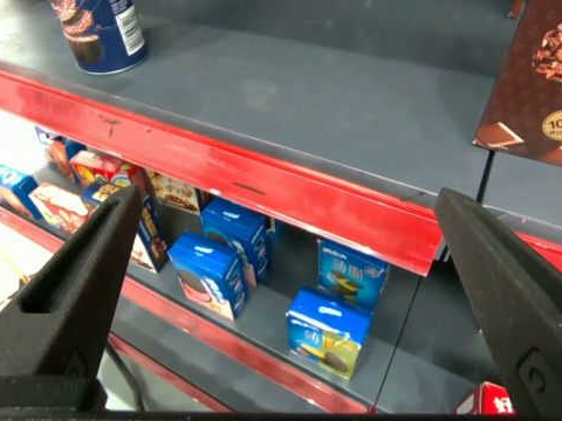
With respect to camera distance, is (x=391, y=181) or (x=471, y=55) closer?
(x=391, y=181)

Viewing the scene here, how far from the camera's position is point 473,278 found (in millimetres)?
102

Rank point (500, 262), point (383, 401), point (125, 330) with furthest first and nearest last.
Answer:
1. point (125, 330)
2. point (383, 401)
3. point (500, 262)

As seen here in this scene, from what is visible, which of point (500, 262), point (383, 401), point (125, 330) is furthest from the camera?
point (125, 330)

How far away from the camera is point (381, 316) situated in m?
0.631

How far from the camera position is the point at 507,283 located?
0.089 metres

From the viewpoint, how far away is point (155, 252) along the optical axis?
2.197 ft

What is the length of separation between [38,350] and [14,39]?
47.0 cm

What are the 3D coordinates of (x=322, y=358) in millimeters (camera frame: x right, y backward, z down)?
(60, -555, 215)

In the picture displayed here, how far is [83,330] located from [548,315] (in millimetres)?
95

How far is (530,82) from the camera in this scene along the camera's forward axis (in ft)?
0.679

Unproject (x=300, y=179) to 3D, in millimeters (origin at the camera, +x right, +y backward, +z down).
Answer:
(12, -253, -20)

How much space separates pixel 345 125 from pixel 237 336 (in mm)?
447

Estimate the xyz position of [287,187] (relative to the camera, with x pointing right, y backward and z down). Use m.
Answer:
(0.004, -0.261, -0.015)

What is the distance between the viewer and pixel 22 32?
415mm

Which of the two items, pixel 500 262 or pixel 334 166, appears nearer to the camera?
pixel 500 262

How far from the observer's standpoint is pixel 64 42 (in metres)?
0.389

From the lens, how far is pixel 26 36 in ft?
1.329

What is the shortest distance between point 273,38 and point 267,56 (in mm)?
38

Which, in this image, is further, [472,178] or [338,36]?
[338,36]

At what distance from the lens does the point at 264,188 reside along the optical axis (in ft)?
0.889

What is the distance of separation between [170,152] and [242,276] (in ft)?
1.100

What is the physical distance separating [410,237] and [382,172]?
4.4 centimetres
